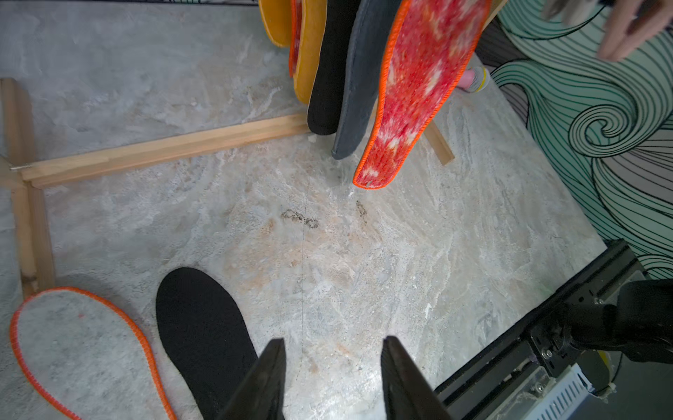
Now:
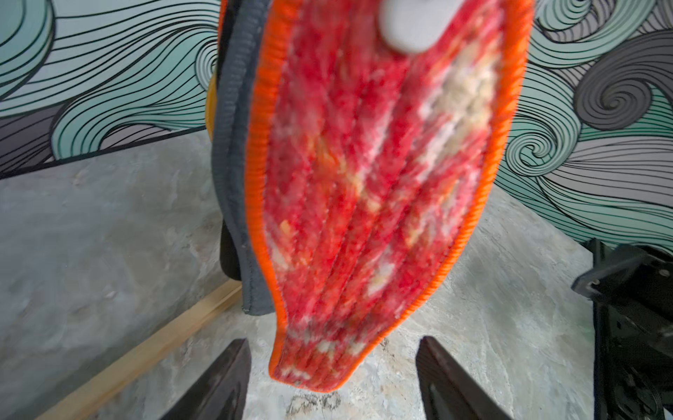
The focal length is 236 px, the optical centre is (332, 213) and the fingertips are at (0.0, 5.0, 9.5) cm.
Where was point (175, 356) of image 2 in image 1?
[224, 154]
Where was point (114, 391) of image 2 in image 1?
[190, 152]
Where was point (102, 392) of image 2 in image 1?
[186, 144]
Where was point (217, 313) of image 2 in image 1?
[256, 142]
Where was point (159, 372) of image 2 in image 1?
[214, 158]
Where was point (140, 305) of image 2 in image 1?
[210, 117]
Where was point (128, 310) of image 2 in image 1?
[202, 117]
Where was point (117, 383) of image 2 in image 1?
[195, 145]
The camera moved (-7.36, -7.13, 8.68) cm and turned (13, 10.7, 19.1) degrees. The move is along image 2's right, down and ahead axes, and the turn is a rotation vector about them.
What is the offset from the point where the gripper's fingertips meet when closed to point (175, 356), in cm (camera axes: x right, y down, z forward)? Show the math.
In image 1: (224, 154)
Lens distortion: small, but non-square pixels can throw off triangulation
Depth: about 23.2 cm
Right of the camera: about -15.5 cm
Down from the camera: about 13.2 cm
Offset = (right, down, depth) - fingertips = (-15.5, 13.2, 23.2) - (0.0, 5.0, 9.5) = (-15.5, 8.2, 13.7) cm
Between the fingers? no
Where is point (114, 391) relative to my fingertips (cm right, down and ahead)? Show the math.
In image 1: (190, 152)
Lens distortion: small, but non-square pixels can throw off triangulation
Depth: about 19.4 cm
Right of the camera: about -18.1 cm
Down from the camera: about 13.7 cm
Offset = (right, down, depth) - fingertips = (-18.1, 13.7, 19.4) - (0.0, 5.0, 9.5) = (-18.1, 8.7, 9.9) cm
Between the fingers? no
